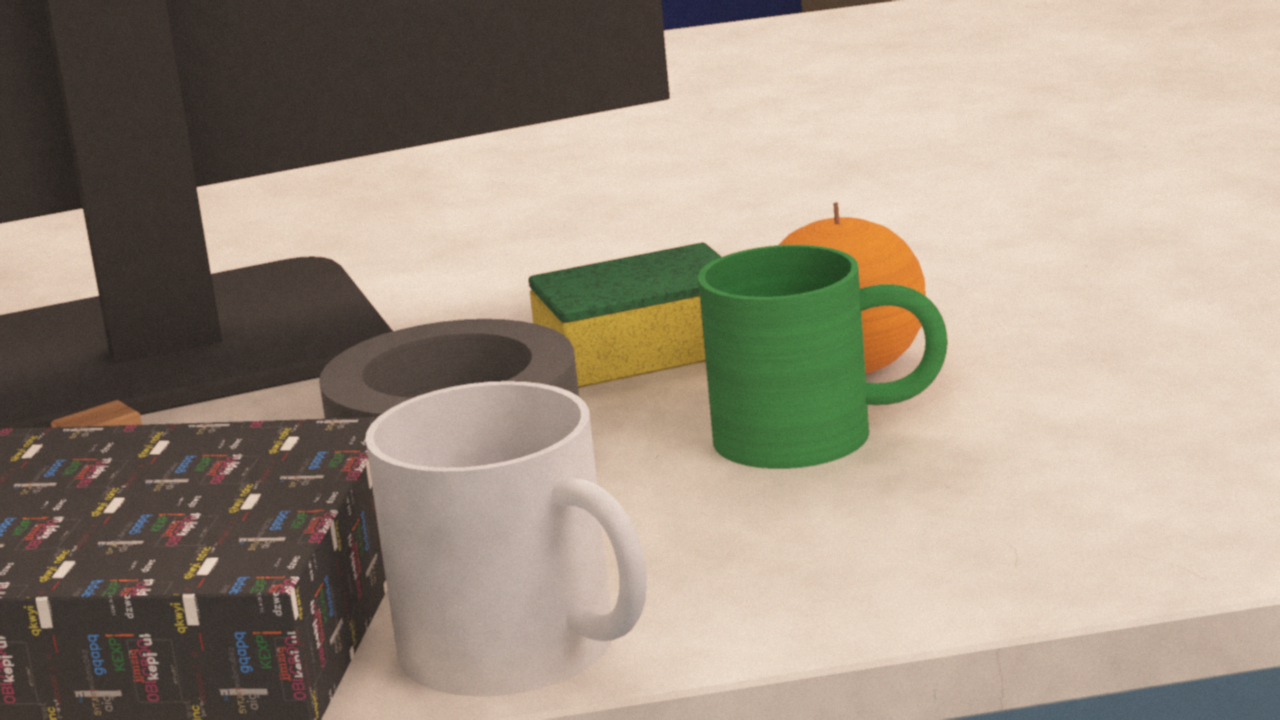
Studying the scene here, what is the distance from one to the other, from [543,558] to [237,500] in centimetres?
13.3

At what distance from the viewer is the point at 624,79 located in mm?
1310

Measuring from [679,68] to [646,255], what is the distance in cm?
51.5

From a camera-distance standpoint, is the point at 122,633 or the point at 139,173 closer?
the point at 122,633

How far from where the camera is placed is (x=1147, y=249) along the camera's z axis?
1282 mm

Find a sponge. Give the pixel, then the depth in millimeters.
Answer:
(627, 312), 1170 millimeters

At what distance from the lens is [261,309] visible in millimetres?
1295

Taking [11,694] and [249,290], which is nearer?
[11,694]

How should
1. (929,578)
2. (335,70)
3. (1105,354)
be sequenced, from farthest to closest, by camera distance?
(335,70), (1105,354), (929,578)

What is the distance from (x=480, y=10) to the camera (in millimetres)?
1271

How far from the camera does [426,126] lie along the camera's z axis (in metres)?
1.282

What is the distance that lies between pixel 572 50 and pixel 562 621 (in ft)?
1.550

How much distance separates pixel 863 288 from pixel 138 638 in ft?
1.180

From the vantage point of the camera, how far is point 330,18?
124.6cm

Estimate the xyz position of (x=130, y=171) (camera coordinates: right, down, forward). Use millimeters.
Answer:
(-251, -93, 1210)

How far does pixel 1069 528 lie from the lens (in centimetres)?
98.6

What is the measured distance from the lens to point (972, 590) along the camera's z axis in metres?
0.944

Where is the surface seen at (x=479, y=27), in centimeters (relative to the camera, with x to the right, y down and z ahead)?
(-8.3, -17.3, 127.4)
